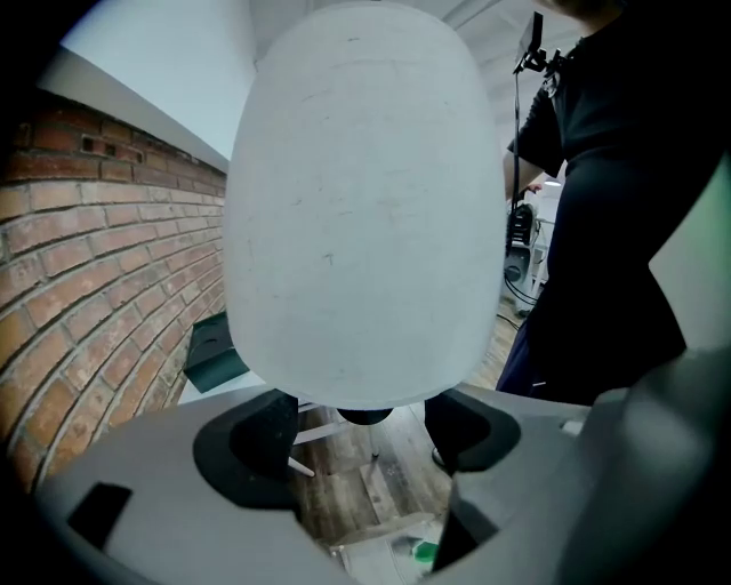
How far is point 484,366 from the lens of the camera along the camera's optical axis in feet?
4.262

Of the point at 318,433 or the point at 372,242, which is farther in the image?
the point at 318,433

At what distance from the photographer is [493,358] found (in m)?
1.354

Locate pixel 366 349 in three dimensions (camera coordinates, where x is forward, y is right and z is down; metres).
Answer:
(0.057, 0.000, 0.019)

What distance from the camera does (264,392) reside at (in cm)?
7.8

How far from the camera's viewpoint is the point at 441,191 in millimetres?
44

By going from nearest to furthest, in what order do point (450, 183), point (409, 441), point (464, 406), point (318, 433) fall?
point (450, 183) < point (464, 406) < point (318, 433) < point (409, 441)

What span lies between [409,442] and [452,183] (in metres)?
1.139

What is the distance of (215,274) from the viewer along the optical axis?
65.3 centimetres

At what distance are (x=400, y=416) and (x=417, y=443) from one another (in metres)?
0.195

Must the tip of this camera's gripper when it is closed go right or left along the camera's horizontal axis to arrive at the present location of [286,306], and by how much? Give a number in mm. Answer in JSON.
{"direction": "left", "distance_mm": 34}

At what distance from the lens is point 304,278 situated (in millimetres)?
51

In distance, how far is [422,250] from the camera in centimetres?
4.8

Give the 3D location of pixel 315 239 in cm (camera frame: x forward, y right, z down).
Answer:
(4.7, -1.4, -1.6)

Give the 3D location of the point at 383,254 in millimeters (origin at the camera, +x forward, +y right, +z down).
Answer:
(48, 5, -11)

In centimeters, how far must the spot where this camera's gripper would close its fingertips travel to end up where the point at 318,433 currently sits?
52.3

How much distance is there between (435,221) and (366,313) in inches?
1.36

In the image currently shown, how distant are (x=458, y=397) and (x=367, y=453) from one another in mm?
1031

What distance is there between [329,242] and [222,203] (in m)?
1.201

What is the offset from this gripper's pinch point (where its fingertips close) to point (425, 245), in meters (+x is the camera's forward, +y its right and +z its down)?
(-0.062, 0.010, -0.068)

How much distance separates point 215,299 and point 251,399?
0.814 metres

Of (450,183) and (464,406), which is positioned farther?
(464,406)

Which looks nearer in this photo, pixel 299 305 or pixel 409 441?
pixel 299 305

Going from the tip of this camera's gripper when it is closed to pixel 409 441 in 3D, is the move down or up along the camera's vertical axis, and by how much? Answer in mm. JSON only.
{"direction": "down", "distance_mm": 761}

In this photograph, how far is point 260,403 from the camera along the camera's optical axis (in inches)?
2.64

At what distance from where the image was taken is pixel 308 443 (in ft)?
2.566

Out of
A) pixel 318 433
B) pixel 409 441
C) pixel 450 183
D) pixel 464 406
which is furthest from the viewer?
pixel 409 441
